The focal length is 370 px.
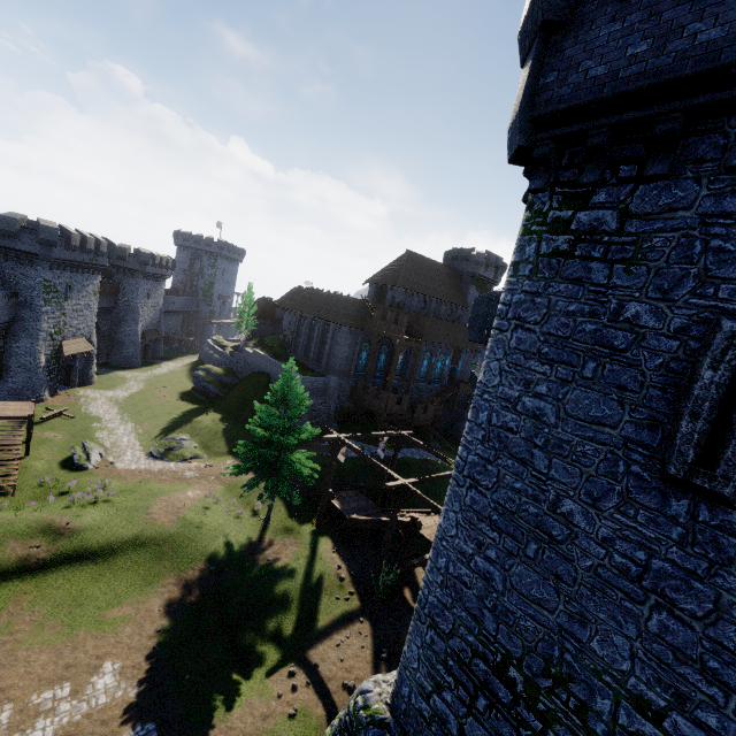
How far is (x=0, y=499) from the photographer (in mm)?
22141

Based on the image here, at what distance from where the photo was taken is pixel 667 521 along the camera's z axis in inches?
220

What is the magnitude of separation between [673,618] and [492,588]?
3040 millimetres

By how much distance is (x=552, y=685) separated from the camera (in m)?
6.63

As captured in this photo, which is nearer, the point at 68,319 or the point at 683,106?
the point at 683,106

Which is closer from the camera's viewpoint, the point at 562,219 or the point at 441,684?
the point at 562,219

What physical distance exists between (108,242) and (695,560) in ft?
178

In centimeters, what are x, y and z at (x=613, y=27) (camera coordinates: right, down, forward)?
(416, -577, 623)

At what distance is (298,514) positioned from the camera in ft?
85.6

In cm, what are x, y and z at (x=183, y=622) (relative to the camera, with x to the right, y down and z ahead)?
(-851, 1175, 1697)

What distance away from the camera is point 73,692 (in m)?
13.3

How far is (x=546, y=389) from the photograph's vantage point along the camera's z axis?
7102 millimetres

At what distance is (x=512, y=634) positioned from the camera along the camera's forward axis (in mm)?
7254

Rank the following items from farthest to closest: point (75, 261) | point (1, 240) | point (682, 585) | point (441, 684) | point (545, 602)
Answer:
point (75, 261) > point (1, 240) > point (441, 684) > point (545, 602) > point (682, 585)

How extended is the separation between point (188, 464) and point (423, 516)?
20902 millimetres

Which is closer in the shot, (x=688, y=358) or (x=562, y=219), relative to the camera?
(x=688, y=358)

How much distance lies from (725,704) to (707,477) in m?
3.04

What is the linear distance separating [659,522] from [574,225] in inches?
207

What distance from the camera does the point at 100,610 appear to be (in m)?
16.8

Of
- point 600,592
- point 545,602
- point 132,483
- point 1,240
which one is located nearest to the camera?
point 600,592

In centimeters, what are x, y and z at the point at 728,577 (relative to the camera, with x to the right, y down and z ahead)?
(495, 288, 505)

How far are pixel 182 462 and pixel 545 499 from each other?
31537 millimetres

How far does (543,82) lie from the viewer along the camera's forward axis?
280 inches
